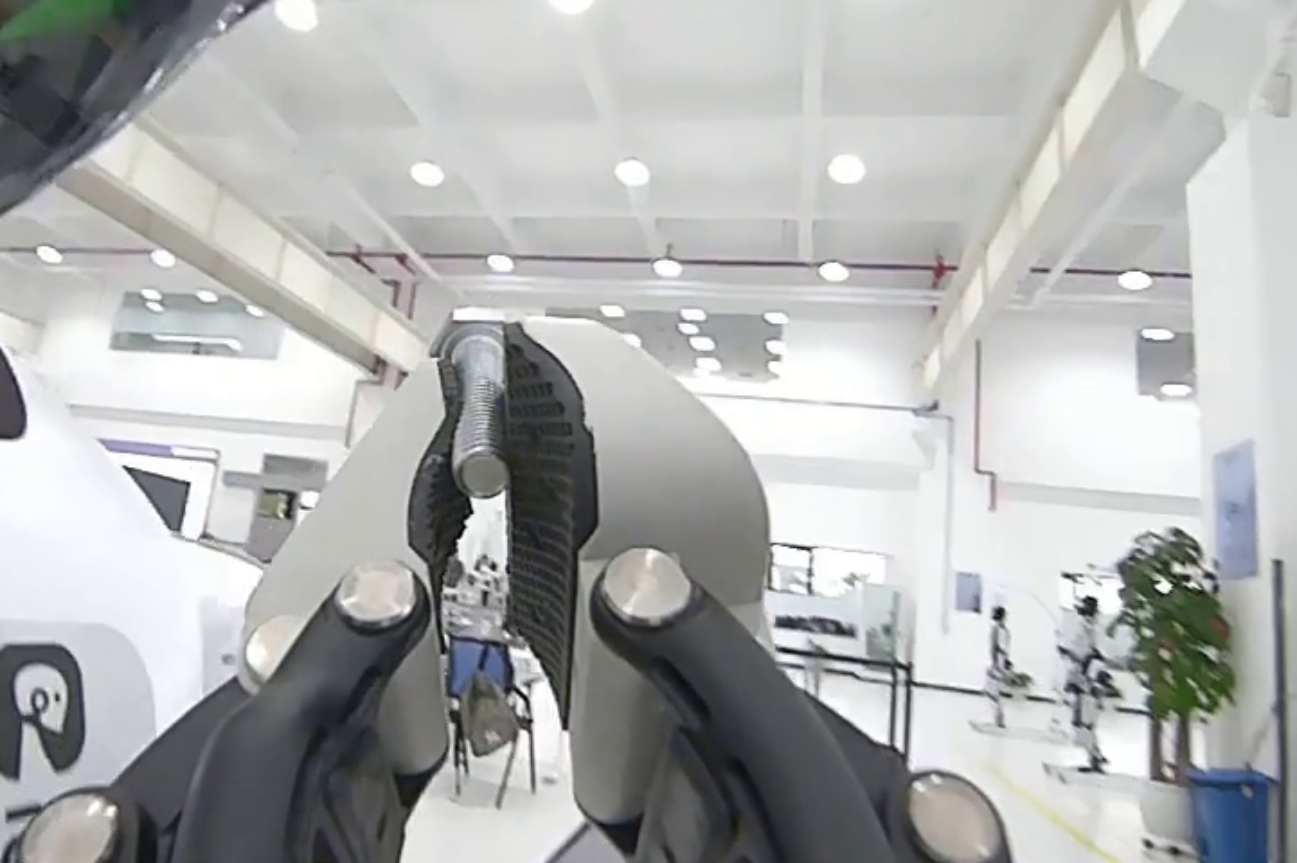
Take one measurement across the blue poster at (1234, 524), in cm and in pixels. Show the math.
Actual size ≈ 77.7 cm
Edge pixels: (1232, 447), (1237, 580)
Size in pixels = √((1237 - 1232)² + (580 - 447)²) = 133 px
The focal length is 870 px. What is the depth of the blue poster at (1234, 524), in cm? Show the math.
Distance from the camera = focal length · actual size / size in pixels = 870 · 77.7 / 133 = 508.3 cm
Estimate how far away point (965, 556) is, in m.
8.12
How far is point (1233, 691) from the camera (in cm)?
473.1
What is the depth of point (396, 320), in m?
9.01
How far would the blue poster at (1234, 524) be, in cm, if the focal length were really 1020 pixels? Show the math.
Distance from the camera = focal length · actual size / size in pixels = 1020 · 77.7 / 133 = 595.9 cm
